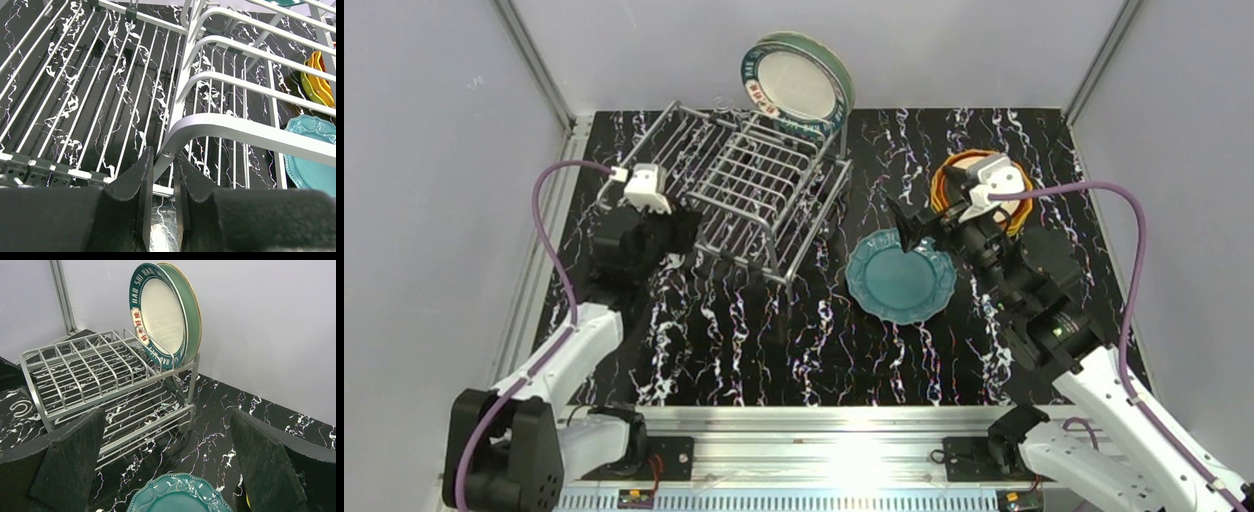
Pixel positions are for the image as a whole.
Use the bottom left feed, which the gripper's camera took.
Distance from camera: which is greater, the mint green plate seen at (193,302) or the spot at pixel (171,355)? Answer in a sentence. I think the spot at pixel (171,355).
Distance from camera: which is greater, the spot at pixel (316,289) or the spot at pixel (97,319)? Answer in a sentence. I think the spot at pixel (97,319).
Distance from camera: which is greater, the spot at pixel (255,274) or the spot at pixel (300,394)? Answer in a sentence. I think the spot at pixel (300,394).
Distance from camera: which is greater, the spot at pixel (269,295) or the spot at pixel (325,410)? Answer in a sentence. I think the spot at pixel (325,410).
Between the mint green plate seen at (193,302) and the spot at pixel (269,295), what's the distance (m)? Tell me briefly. Looks like 0.270 m.
